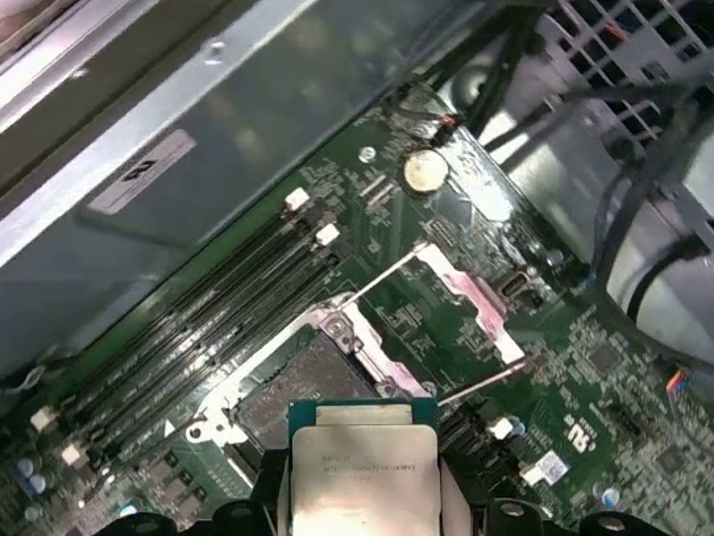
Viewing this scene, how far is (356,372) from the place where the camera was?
0.241m

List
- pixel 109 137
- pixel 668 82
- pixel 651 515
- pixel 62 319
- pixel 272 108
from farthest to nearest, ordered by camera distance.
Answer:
1. pixel 651 515
2. pixel 668 82
3. pixel 62 319
4. pixel 272 108
5. pixel 109 137

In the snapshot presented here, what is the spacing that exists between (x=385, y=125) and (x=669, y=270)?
0.161 metres

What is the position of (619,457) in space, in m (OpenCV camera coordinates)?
(0.125, 0.090, 0.251)

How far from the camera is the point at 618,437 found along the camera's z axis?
0.826 feet

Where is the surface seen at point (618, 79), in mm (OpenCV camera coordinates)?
(119, -86, 243)

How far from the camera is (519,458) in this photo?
0.815 ft

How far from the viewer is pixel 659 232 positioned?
26.9 cm

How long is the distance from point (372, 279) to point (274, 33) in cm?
15.8

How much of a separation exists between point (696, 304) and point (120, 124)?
28.1 centimetres

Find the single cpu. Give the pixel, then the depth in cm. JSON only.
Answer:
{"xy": [361, 483], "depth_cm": 15.4}

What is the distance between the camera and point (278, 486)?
0.131 metres

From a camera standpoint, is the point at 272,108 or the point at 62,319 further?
the point at 62,319

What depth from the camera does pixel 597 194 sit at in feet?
0.879

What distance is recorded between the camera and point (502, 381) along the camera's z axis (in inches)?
9.80

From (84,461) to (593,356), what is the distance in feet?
0.789

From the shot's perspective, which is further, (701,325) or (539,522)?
(701,325)

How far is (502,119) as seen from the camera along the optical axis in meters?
0.269
